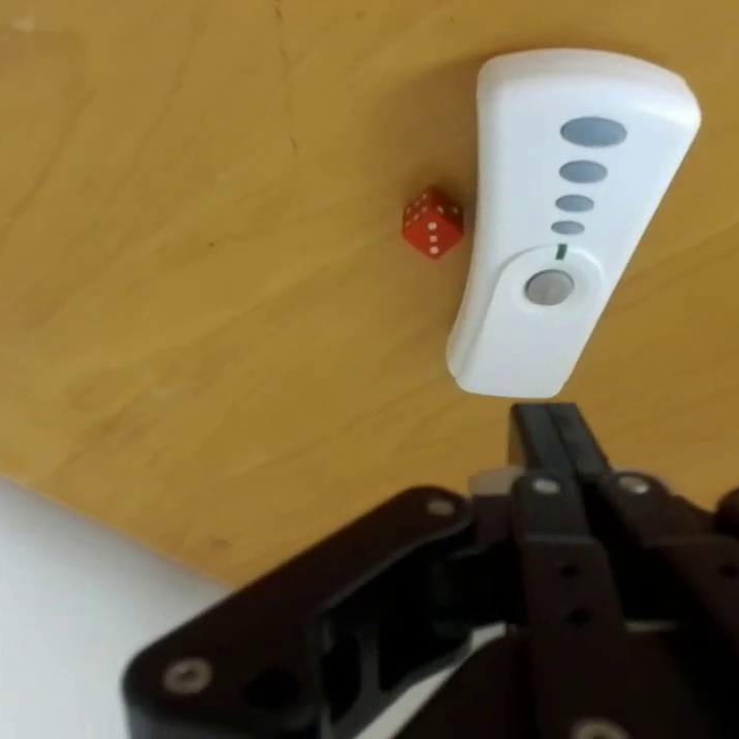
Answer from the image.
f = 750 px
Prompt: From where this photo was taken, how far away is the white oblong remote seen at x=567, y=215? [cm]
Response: 21.9 cm

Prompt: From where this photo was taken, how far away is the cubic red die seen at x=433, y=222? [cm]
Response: 24.5 cm

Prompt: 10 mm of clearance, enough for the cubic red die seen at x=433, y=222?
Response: no

